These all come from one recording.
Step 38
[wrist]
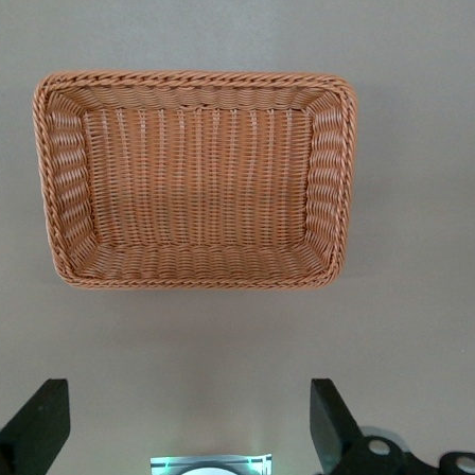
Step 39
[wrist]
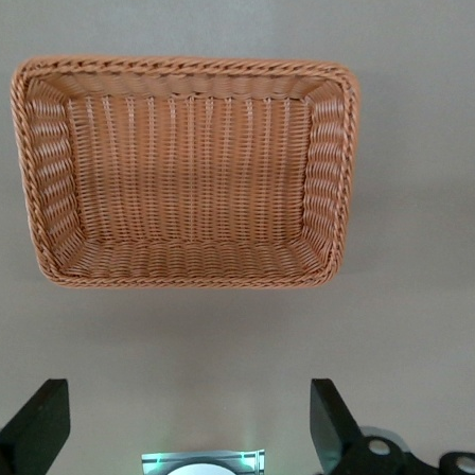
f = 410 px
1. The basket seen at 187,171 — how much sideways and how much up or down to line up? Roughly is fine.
left by 1 in and up by 4 in
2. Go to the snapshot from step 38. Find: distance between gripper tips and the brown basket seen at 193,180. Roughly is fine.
15 in
